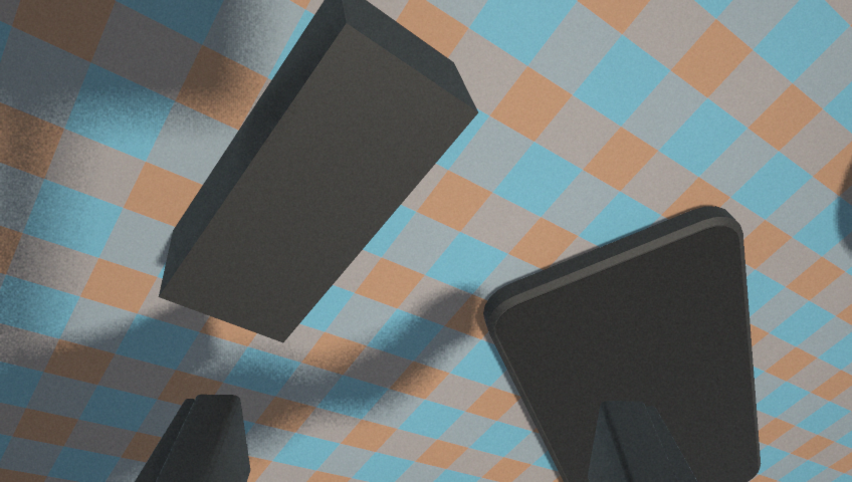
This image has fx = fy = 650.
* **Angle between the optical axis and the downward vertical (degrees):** 40
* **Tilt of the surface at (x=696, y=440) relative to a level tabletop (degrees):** 0
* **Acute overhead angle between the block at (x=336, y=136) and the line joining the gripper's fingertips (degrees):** 53
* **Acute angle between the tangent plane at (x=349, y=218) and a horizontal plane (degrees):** 0
